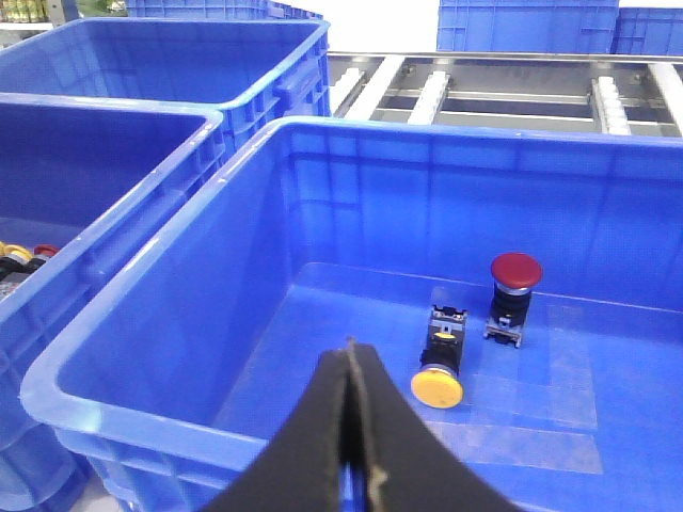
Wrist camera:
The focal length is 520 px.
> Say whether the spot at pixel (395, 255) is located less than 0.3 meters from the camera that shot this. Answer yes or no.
no
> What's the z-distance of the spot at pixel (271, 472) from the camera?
70 millimeters
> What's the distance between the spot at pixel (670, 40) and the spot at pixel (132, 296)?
1739 millimeters
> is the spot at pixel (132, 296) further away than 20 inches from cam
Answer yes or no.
no
